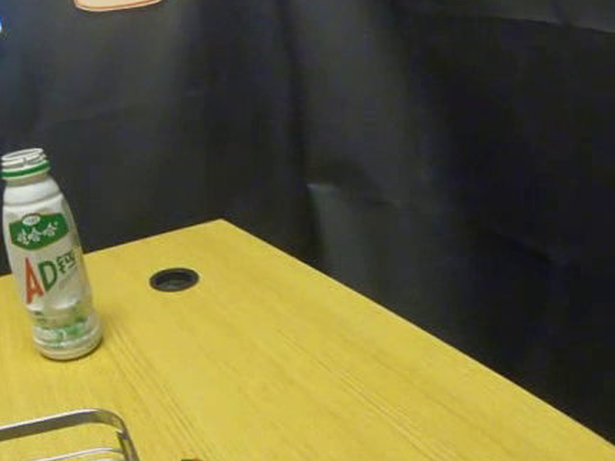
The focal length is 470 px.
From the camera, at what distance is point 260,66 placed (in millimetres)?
818

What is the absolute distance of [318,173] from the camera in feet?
2.804

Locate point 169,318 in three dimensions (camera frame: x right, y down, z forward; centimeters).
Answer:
(-12.9, 9.6, 42.0)

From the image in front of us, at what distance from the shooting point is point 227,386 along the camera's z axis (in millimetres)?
322

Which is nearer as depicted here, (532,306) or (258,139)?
(532,306)

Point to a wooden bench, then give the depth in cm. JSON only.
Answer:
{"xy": [364, 426], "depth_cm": 27.9}

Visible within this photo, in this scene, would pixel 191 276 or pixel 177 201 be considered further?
pixel 177 201

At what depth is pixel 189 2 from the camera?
0.721 meters

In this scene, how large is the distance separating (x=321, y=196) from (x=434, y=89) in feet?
1.012

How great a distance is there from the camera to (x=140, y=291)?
47.5 centimetres

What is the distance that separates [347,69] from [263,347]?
23.04 inches

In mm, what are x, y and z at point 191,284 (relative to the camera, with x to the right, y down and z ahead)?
(-124, 67, 491)

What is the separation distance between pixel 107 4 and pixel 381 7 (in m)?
0.441

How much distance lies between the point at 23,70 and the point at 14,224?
17.45 inches

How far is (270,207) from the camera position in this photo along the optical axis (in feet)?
2.913

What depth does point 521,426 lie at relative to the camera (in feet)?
0.886

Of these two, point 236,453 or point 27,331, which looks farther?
point 27,331

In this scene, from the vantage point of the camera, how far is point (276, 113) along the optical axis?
845 millimetres

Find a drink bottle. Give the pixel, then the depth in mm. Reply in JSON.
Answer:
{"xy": [50, 261], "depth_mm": 304}
